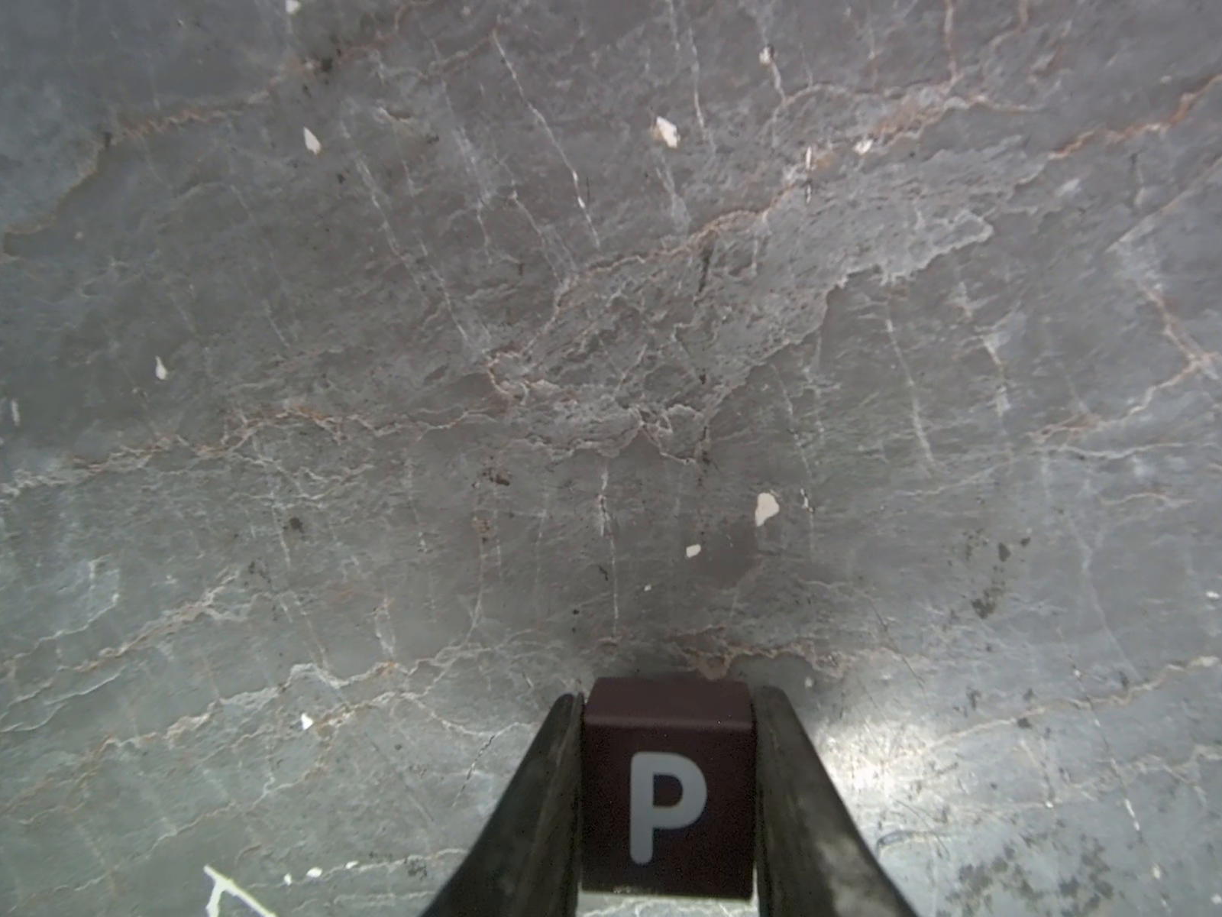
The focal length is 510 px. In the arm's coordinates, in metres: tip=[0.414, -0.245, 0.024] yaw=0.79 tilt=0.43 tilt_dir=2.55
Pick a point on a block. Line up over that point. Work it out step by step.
Block: at (668, 733)
Spot straight below the gripper: (670, 729)
Error right in the image ≈ 0.001 m
Error up in the image ≈ 0.007 m
Image right, in the arm's axes = (cos(yaw), sin(yaw)) = (cos(0.79), sin(0.79)) = (0.704, 0.710)
Image up, in the arm's axes = (-sin(yaw), cos(yaw)) = (-0.710, 0.704)
Move = error right * image right + error up * image up = 0.001 * (0.704, 0.710) + 0.007 * (-0.710, 0.704) = (-0.004, 0.006) m
Target = tip + move = (0.414, -0.245) + (-0.004, 0.006) = (0.410, -0.239) m
Distance to move = sqrt((-0.004)^2 + 0.006^2) = 0.007 m
Lined up before moving (within 0.02 m)? 0.007 < 0.02, so yes
